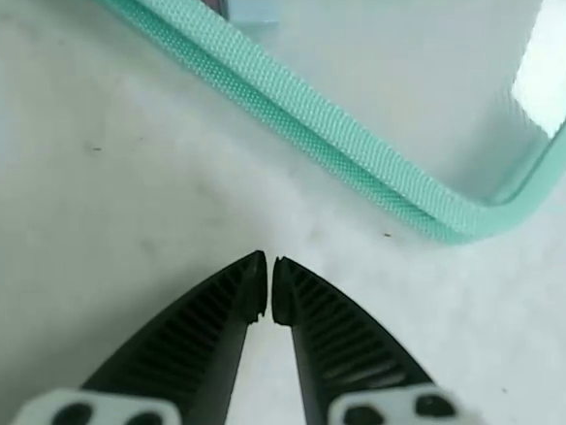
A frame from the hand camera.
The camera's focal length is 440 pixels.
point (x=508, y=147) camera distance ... 18.6 centimeters
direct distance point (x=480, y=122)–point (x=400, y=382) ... 13.4 centimeters
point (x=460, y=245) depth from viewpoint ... 18.5 centimeters
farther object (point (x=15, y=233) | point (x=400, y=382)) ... Point (x=15, y=233)
